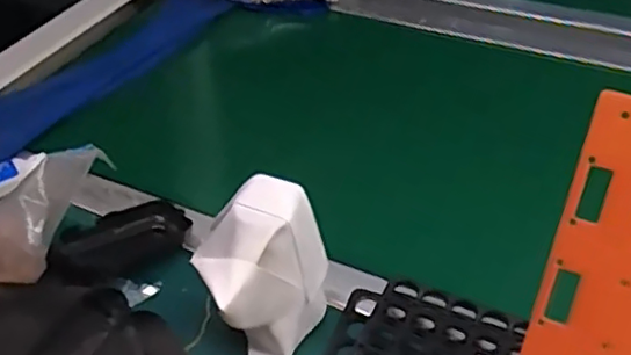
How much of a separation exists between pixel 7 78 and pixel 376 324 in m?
0.572

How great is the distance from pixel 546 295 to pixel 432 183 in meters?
0.690

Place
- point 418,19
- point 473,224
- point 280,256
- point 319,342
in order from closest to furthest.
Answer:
point 280,256
point 319,342
point 418,19
point 473,224

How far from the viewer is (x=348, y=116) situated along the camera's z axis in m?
1.086

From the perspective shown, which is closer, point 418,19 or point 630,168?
point 630,168

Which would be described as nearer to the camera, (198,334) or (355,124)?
(198,334)

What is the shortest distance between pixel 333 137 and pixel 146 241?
0.531m

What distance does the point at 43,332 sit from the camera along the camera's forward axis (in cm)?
51.6

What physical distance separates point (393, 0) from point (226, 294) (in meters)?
0.595

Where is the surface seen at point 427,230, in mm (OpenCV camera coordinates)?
(178, 84, 1135)

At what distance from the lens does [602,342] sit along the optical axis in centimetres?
39.6

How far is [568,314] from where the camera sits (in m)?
0.402

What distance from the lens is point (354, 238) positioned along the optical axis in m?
1.175

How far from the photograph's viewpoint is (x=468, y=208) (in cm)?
108.8

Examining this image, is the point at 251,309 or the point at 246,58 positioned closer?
the point at 251,309

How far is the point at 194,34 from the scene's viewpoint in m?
0.919

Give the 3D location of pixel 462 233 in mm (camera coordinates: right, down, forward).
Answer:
(228, 87, 1108)

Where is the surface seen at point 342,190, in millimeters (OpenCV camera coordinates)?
(44, 21, 1145)

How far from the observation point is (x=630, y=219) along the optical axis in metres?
0.390

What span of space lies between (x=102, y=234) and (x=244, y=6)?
43.6 cm

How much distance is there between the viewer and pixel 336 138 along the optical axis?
1107 millimetres

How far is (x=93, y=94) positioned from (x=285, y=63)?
11.96 inches

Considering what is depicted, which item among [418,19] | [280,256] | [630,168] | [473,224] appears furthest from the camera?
[473,224]
